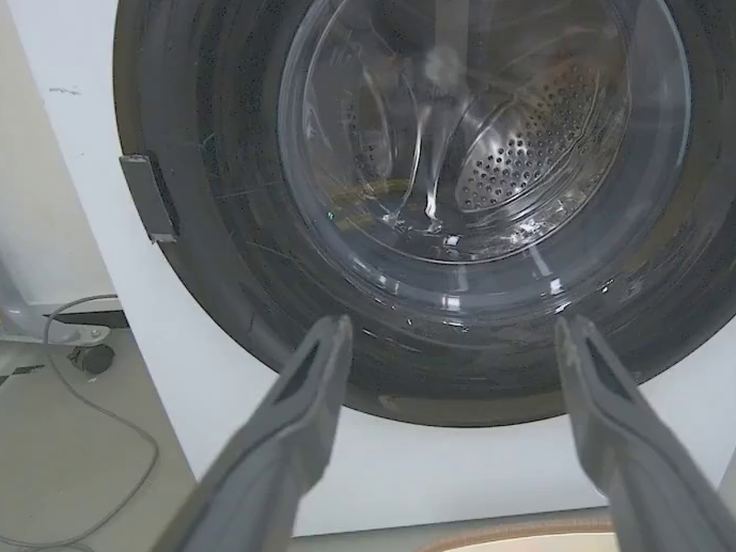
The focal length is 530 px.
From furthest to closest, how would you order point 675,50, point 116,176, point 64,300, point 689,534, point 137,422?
point 64,300
point 137,422
point 116,176
point 675,50
point 689,534

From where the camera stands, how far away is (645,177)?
40.8 centimetres

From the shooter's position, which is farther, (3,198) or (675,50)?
(3,198)

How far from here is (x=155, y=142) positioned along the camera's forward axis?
1.225ft

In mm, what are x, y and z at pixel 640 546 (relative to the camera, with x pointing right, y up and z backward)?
(31, -31, -54)

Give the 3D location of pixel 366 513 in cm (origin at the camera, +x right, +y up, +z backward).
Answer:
(-0.3, -27.3, -60.0)

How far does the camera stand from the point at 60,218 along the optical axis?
103.9 centimetres

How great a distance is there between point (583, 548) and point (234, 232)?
16.37 inches

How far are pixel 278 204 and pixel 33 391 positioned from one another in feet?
2.75

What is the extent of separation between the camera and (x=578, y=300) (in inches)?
17.26

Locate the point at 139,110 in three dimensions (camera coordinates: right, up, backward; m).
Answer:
(-0.143, 0.105, -0.363)

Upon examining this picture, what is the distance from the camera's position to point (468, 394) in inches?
17.99

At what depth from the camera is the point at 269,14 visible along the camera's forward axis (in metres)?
0.36

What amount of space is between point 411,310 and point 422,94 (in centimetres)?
18.0

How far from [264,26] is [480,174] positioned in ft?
0.64

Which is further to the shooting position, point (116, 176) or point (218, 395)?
point (218, 395)

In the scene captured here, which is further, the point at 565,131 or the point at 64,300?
the point at 64,300

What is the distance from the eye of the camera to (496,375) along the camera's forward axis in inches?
17.72

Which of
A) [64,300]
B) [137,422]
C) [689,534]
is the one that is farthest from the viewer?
[64,300]

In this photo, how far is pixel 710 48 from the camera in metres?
0.33

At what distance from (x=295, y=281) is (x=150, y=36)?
0.19m

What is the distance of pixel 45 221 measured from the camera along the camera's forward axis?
104.3cm

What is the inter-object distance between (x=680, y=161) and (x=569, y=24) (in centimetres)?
13.6
